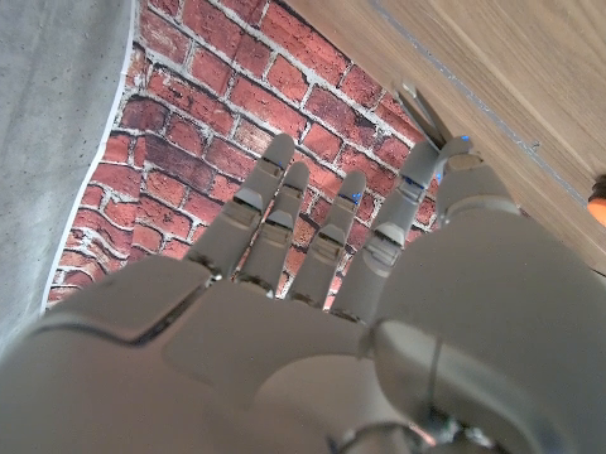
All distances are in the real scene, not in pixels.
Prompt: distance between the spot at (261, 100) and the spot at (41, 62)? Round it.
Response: 14in.

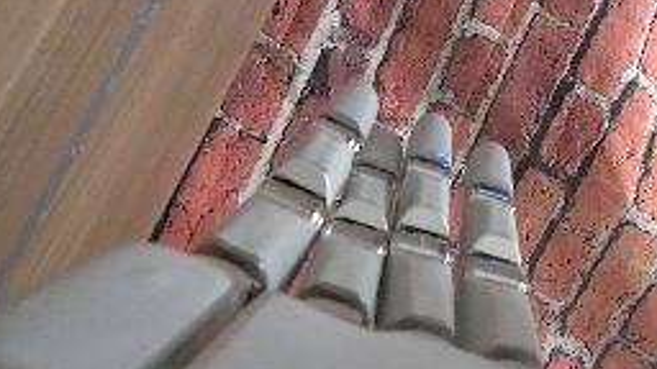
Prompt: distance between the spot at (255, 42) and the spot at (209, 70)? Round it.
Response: 5in.

